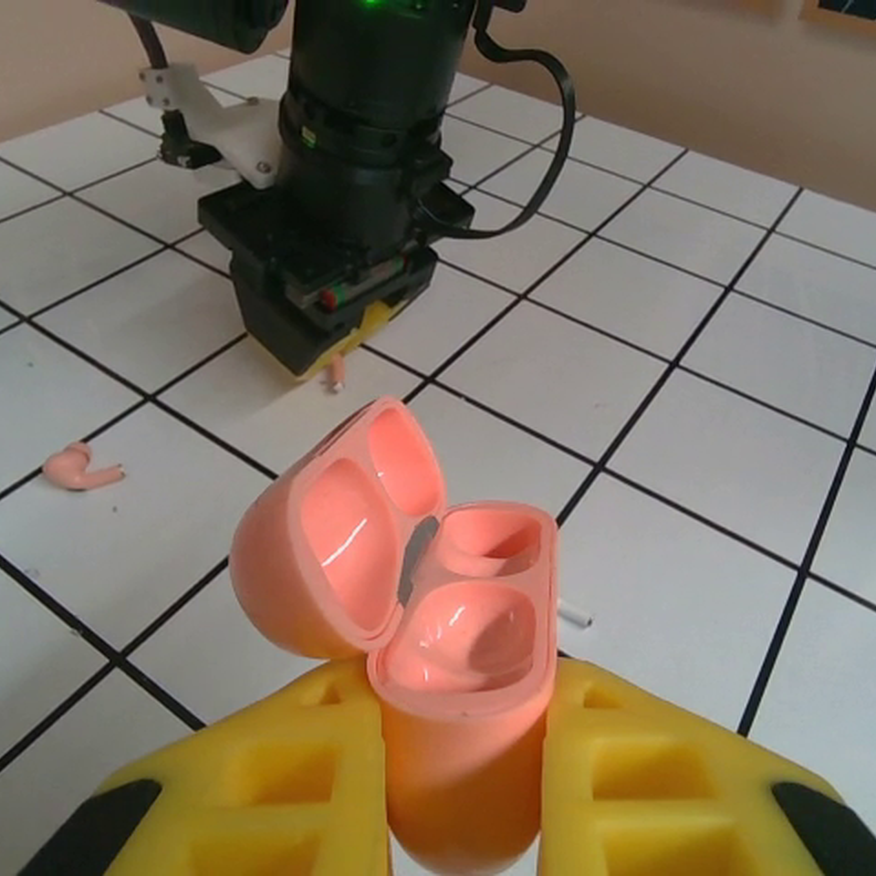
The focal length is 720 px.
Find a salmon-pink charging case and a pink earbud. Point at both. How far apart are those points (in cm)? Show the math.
Salmon-pink charging case: at (460, 665), depth ≈ 8.9 cm
Pink earbud: at (68, 466), depth ≈ 31.2 cm
Difference across the image ≈ 16.6 cm
Depth difference = 31.2 - 8.9 = 22.3 cm
Straight-line distance = √(difference across the image² + depth difference²) = √(16.6² + 22.3²) = 27.8 cm
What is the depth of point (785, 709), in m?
0.27
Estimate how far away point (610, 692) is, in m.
0.08
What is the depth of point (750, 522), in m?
0.33
